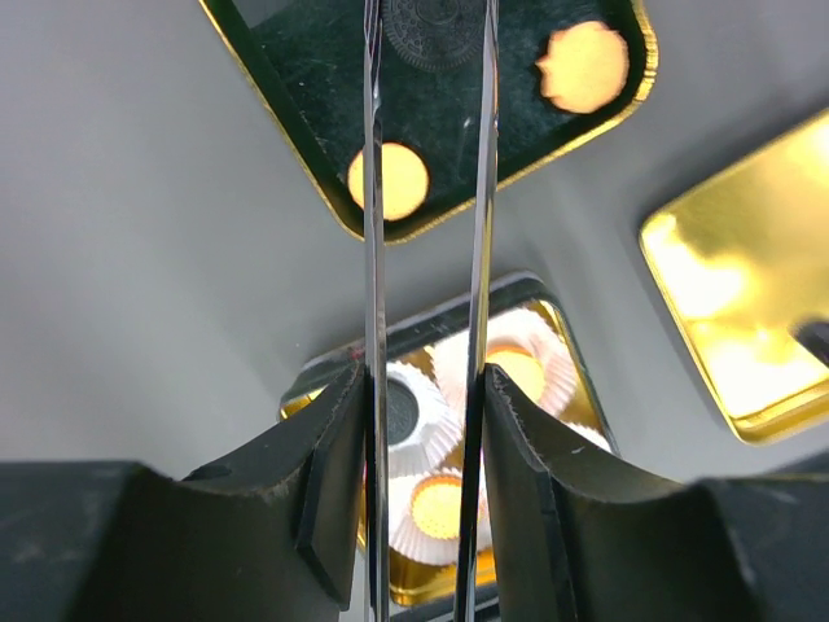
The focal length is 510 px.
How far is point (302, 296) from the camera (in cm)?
32.1
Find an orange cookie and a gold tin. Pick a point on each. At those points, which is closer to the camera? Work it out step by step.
Orange cookie: at (583, 68), depth ~ 25.0 cm
Gold tin: at (735, 252), depth ~ 29.7 cm
Comparison: 25.0 < 29.7
Answer: orange cookie
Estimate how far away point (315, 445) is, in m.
0.088
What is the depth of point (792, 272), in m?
0.299
